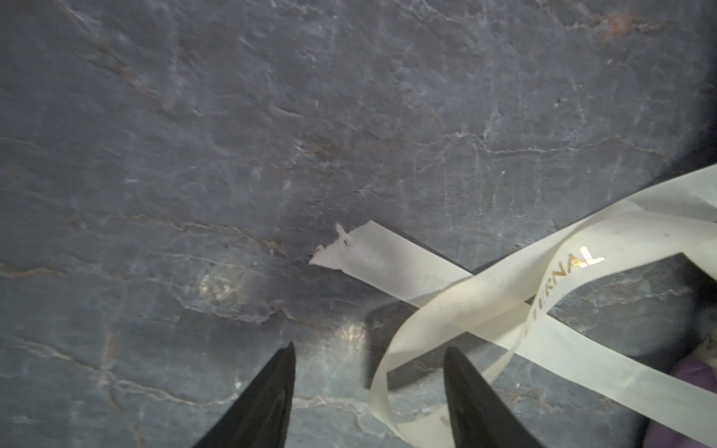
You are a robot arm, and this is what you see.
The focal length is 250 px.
I'd like the distance from the camera to pixel (555, 61).
[A] 63 millimetres
[B] 218 millimetres
[C] 405 millimetres
[D] 117 millimetres
Answer:
D
So how far away from us is pixel (189, 350) in this picture?
[A] 212 millimetres
[B] 105 millimetres
[C] 149 millimetres
Answer:
B
Can you estimate how far pixel (555, 61) is from pixel (90, 147)?
[A] 193 millimetres
[B] 97 millimetres
[C] 136 millimetres
Answer:
A
Guess how far pixel (477, 224) is from the lens.
[A] 64 millimetres
[B] 233 millimetres
[C] 446 millimetres
[D] 122 millimetres
Answer:
D
Please compare pixel (662, 140) and pixel (133, 105) and say which is nearer to the camera.
[A] pixel (662, 140)
[B] pixel (133, 105)
Answer:
B
Does pixel (73, 293) lie beyond 200 millimetres of the camera?
[A] No
[B] Yes
Answer:
A
What depth does the camera see pixel (90, 147) at?
[A] 88 millimetres
[B] 191 millimetres
Answer:
A
What distance separates pixel (477, 224) from pixel (662, 140)?
[A] 116 millimetres
[B] 63 millimetres
Answer:
A
